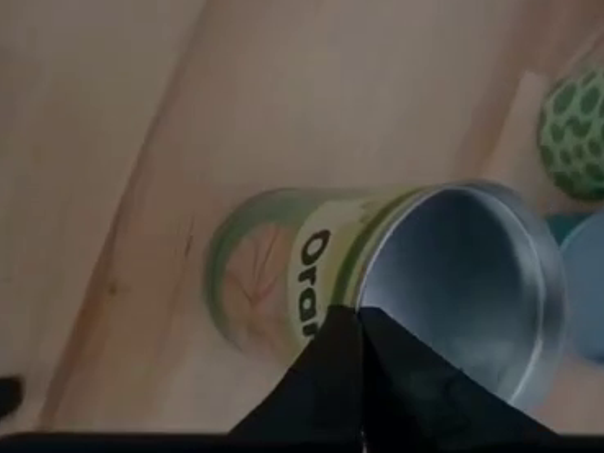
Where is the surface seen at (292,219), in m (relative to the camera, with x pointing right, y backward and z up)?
(-0.003, -0.159, 0.002)

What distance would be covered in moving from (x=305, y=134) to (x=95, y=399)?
13.8 centimetres

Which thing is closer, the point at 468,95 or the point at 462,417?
the point at 462,417

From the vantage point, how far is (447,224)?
125mm

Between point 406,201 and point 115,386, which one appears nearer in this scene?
point 406,201

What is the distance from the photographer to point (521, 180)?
0.775 feet

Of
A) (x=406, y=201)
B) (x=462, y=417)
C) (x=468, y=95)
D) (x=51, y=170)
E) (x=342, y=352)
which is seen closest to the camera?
(x=462, y=417)

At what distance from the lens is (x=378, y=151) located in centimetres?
22.8

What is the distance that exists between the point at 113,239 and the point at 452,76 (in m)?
0.159

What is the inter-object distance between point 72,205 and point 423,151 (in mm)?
146

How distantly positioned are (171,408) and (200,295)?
0.159 feet

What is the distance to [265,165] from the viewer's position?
0.726 feet

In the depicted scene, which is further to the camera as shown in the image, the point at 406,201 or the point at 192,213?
the point at 192,213

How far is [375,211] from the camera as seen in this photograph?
124mm

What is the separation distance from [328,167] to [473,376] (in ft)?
0.390

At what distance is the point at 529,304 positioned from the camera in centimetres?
12.9

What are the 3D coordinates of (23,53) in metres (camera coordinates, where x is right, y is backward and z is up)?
(-0.107, -0.209, 0.067)

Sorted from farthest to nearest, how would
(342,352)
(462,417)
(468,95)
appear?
(468,95), (342,352), (462,417)

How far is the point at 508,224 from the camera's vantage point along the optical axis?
0.127 metres

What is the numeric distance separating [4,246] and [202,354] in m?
0.088

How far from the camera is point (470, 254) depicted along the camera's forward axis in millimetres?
127

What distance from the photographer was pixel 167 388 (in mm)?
217

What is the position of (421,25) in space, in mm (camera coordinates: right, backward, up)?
(51, -229, 86)
